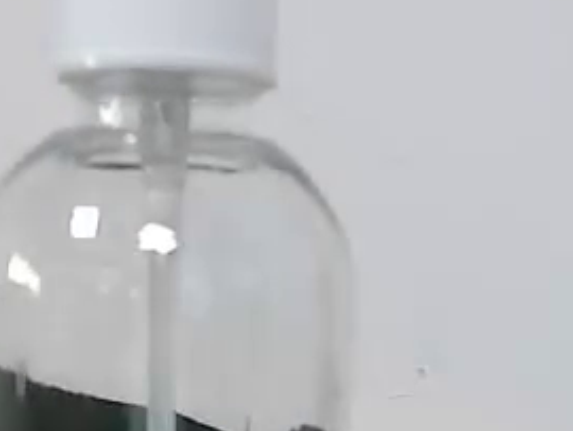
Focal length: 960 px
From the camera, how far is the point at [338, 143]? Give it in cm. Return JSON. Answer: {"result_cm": 26.5}
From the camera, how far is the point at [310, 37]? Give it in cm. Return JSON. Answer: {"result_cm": 26.6}
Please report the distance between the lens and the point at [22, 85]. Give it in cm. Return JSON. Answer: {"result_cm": 29.5}
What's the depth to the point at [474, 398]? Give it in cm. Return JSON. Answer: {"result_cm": 25.5}
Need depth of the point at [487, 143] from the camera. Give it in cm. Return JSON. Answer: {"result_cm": 25.4}
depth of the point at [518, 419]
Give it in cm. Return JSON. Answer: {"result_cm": 25.1}
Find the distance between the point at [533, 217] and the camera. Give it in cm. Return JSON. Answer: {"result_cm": 25.1}
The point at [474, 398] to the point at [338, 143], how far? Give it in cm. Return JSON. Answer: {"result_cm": 7.7}
